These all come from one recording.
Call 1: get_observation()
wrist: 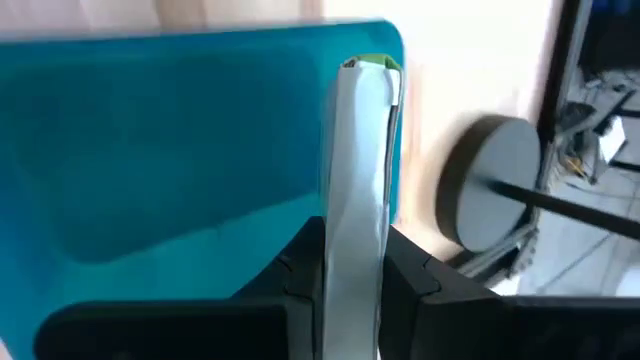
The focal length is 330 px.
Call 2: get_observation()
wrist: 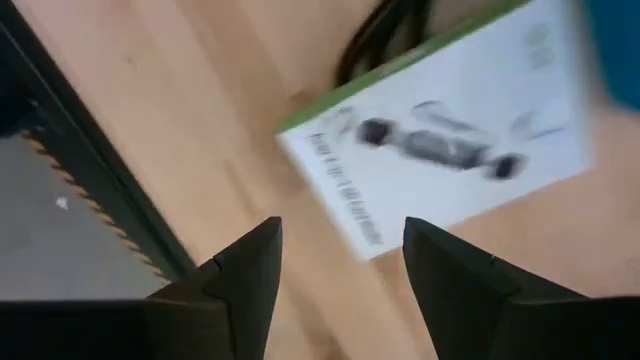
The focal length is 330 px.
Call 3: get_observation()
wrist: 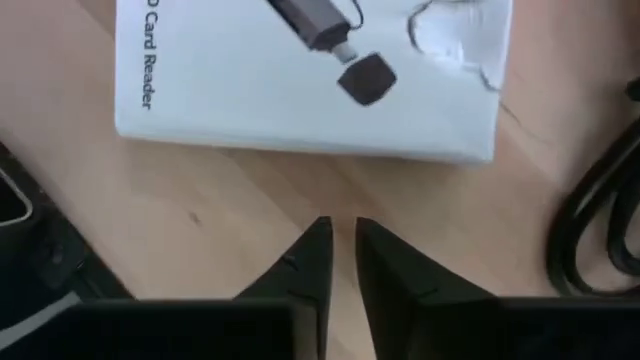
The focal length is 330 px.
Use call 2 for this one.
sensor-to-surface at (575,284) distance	17 cm
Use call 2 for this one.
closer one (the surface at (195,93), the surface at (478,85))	the surface at (478,85)
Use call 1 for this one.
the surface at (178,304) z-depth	4 cm
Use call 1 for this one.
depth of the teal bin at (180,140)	17 cm
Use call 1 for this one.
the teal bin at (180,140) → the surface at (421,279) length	14 cm
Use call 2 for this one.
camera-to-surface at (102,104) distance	14 cm
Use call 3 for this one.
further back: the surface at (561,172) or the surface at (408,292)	the surface at (561,172)
